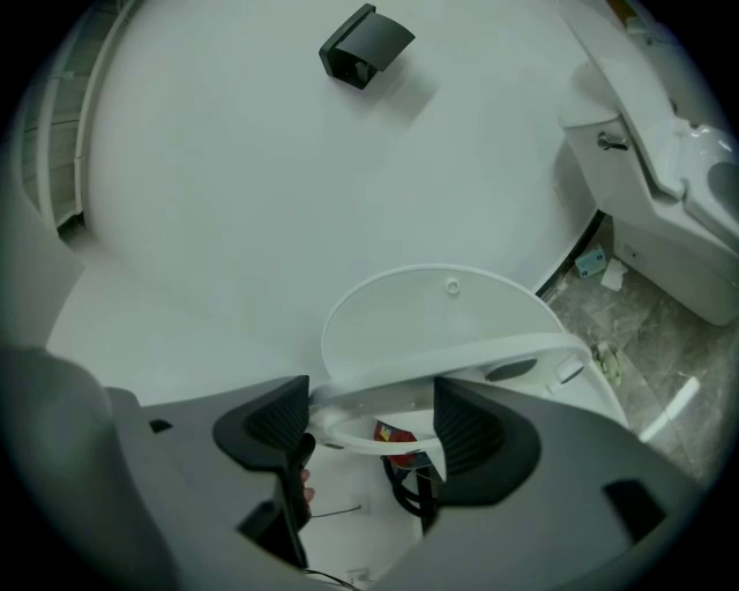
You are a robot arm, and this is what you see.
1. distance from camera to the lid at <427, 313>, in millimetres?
202 millimetres
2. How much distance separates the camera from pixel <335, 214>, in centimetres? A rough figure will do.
43 centimetres
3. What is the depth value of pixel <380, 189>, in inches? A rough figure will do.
16 inches
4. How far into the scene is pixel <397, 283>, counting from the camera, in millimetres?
188 millimetres
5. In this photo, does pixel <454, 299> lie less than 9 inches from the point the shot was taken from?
yep
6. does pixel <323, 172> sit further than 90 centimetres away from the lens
nope
